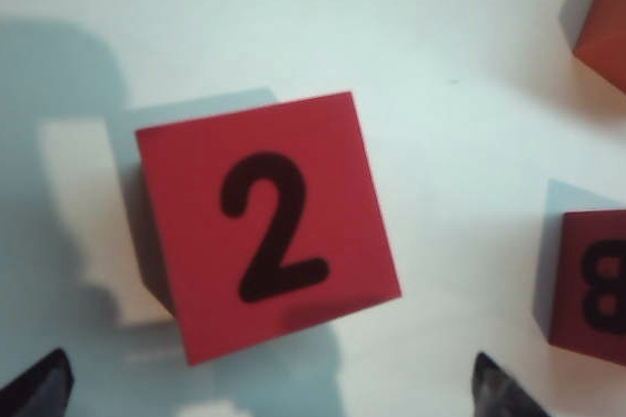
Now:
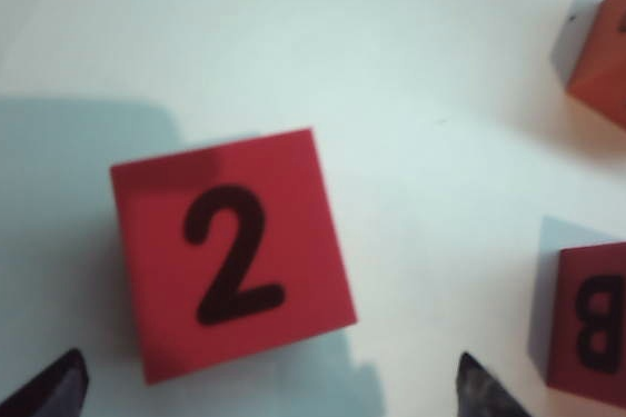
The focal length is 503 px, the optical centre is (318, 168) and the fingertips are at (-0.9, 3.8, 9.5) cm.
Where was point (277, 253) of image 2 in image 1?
[320, 226]
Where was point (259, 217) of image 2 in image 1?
[300, 187]
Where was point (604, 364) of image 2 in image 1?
[612, 326]
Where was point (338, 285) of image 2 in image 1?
[382, 258]
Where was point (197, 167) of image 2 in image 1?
[231, 132]
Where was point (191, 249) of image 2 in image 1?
[229, 222]
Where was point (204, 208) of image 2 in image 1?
[240, 178]
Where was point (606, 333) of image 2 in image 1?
[615, 296]
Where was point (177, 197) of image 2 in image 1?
[211, 165]
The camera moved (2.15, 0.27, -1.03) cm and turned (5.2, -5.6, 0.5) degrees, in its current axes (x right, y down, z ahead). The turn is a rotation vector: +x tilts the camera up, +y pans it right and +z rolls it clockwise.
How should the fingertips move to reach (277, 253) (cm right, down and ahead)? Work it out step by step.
Match in image 1: (320, 226)
Lens distortion: small
With the camera's turn undone = (320, 226) rotated by (-5.2, 5.6, -0.5) degrees = (370, 273)
Parallax in x = 370 - 277 = 93 px
Pixels from centre = 370 - 318 = 52 px
Depth = (focal length * move right - pixels from centre * move ahead) / parallax = (503 * 2.15 - 52 * (-1.03)) / 93 = (1081.45 - (-53.56)) / 93 = 1135.01 / 93 = 12.2 cm
Right of the camera = (x - centre x) * depth / focal length = (277 - 318) * 12.2 / 503 = -1.0 cm
Down from the camera = (y - centre y) * depth / focal length = (253 - 168) * 12.2 / 503 = 2.1 cm
From the fingertips = (right, down, depth) - fingertips = (-1.0, 2.1, 12.2) - (-0.9, 3.8, 9.5) = (-0.1, -1.7, 2.7) cm
Between the fingers? no
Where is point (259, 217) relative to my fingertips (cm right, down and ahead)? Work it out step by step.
Match in image 1: (300, 187)
Lens distortion: small
With the camera's turn undone = (300, 187) rotated by (-5.2, 5.6, -0.5) degrees = (350, 233)
Parallax in x = 350 - 259 = 91 px
Pixels from centre = 350 - 318 = 32 px
Depth = (focal length * move right - pixels from centre * move ahead) / parallax = (503 * 2.15 - 32 * (-1.03)) / 91 = (1081.45 - (-32.96)) / 91 = 1114.41 / 91 = 12.2 cm
Right of the camera = (x - centre x) * depth / focal length = (259 - 318) * 12.2 / 503 = -1.4 cm
Down from the camera = (y - centre y) * depth / focal length = (217 - 168) * 12.2 / 503 = 1.2 cm
From the fingertips = (right, down, depth) - fingertips = (-1.4, 1.2, 12.2) - (-0.9, 3.8, 9.5) = (-0.5, -2.6, 2.7) cm
Between the fingers? no
